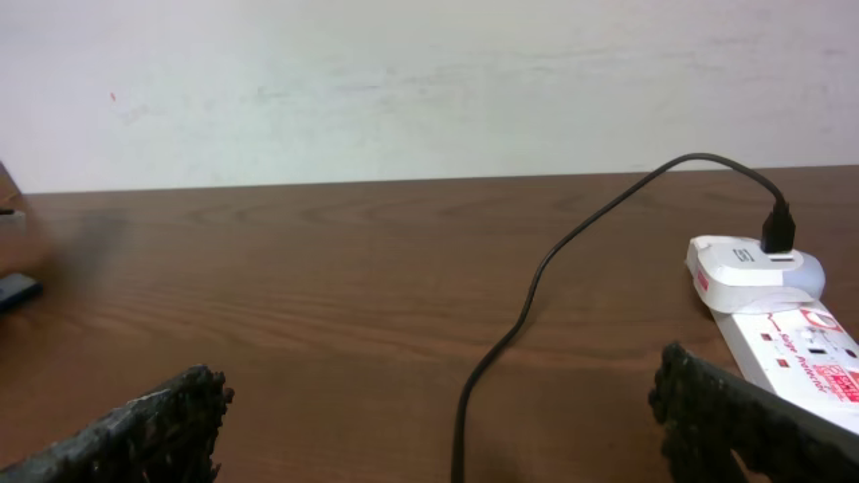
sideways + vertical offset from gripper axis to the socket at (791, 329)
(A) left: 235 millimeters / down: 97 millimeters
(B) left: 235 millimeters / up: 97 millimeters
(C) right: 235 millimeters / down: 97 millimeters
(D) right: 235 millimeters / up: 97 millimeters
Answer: C
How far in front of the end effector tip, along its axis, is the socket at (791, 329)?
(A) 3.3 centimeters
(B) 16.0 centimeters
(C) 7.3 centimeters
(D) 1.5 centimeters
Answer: B
